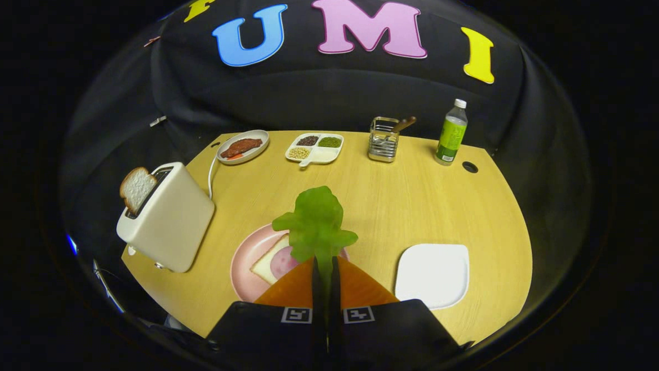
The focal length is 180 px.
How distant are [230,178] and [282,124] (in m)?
0.36

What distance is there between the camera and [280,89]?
1.909 feet

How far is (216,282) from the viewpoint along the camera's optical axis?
9.32 inches

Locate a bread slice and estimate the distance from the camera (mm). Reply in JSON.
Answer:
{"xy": [268, 264], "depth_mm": 259}

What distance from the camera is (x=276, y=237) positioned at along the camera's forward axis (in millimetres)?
305

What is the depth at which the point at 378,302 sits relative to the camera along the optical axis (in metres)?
0.08

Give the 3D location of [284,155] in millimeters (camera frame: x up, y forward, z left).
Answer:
(108, 550, 141)

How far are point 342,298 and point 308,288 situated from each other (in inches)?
0.90

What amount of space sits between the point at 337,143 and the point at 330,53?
14.51 inches

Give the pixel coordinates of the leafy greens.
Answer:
[316,223]

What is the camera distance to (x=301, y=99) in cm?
60.9

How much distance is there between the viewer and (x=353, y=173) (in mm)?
458

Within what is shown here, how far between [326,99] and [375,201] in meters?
0.47

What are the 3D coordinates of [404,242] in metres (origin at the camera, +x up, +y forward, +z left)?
(-0.117, 0.296, -0.135)

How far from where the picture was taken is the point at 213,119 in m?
0.72

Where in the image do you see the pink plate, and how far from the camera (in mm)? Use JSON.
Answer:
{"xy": [244, 268], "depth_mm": 252}

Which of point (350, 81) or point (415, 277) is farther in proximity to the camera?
point (350, 81)

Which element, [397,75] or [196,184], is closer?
[196,184]

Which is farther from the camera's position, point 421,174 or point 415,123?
point 415,123

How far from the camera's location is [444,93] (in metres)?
0.48
